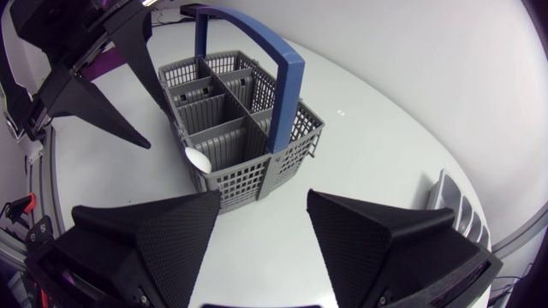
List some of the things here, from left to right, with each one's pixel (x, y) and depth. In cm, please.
1. white spoon: [196, 157], 15.1 cm
2. gray plastic cutlery basket: [223, 104], 25.1 cm

